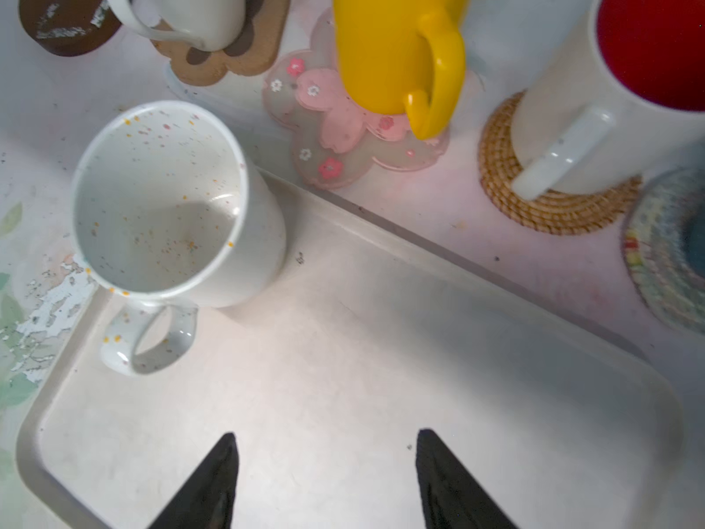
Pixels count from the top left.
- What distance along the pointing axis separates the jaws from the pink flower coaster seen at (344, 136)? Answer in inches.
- Looks like 7.7 in.
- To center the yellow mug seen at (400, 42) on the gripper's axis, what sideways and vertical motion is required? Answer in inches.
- Move 1.6 in right and 4.7 in up.
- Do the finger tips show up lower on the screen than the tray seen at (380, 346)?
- Yes.
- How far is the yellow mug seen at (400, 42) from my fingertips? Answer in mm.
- Estimated at 183 mm.
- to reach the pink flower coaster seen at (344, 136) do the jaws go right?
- Yes.
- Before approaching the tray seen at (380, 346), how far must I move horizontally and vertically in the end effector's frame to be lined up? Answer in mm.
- Move the gripper 40 mm right and 48 mm down.
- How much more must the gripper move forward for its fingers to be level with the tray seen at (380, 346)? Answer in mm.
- Close to 104 mm.
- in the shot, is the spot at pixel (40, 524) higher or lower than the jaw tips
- In the shot, the spot at pixel (40, 524) appears lower than the jaw tips.
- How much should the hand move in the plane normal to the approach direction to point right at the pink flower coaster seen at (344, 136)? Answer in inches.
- Shift 0.7 in right and 2.9 in up.
